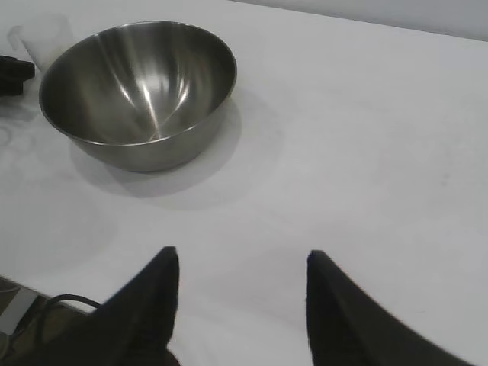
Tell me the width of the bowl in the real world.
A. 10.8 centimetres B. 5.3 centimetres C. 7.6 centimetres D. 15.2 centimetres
D

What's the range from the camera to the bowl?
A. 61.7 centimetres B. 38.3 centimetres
B

